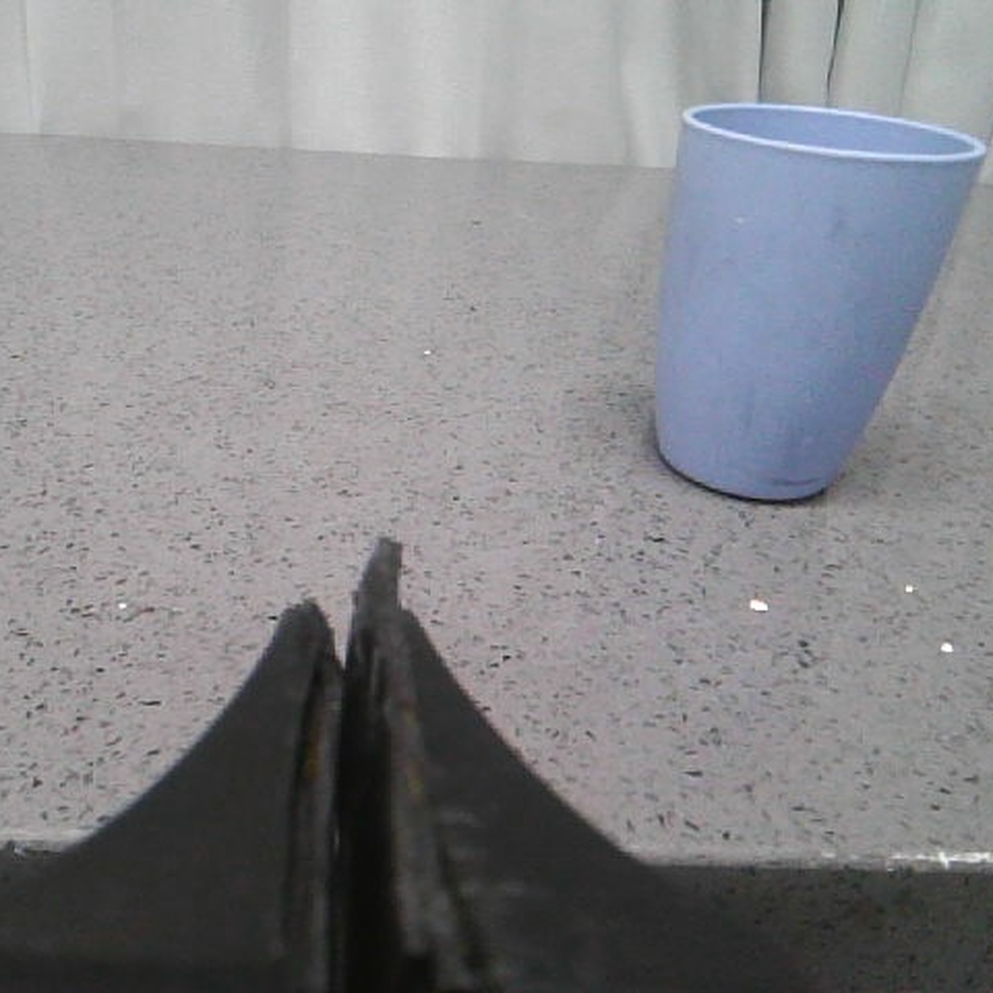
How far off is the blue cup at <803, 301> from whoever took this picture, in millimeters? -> about 270 mm
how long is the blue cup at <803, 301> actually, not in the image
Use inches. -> about 4.8 in
